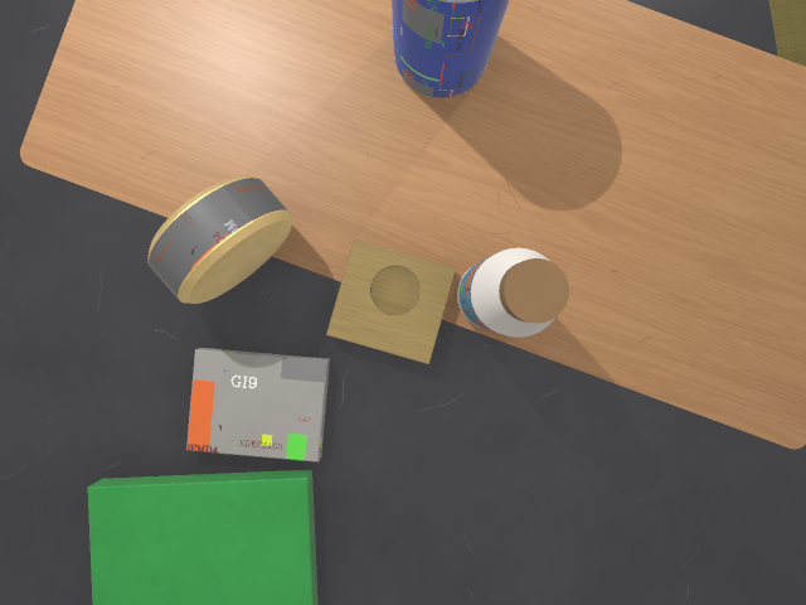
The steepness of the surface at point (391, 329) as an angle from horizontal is 0 deg.
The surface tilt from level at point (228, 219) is 23 deg.
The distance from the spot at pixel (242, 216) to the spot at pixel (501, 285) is 6 inches.
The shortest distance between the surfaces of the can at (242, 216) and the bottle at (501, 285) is 5 inches.
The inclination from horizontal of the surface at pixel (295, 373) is 0 deg.
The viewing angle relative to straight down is 0 deg.
